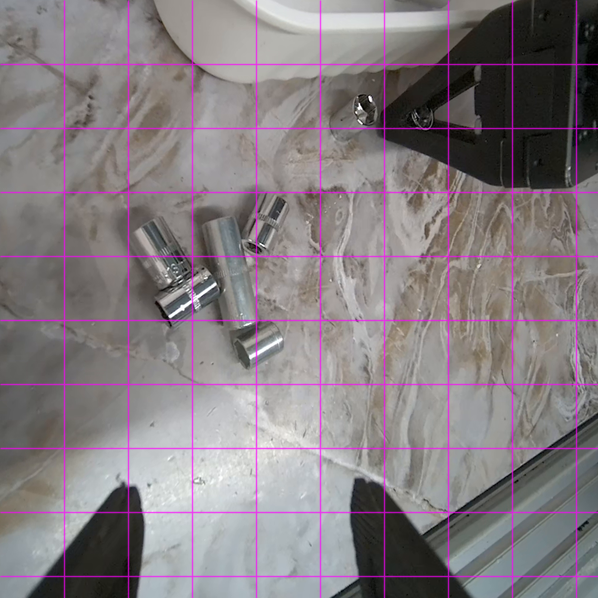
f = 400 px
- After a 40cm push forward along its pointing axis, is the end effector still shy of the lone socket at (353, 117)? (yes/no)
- No.
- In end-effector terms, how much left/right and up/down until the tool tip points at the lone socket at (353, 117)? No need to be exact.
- Right: 6cm / up: 6cm.
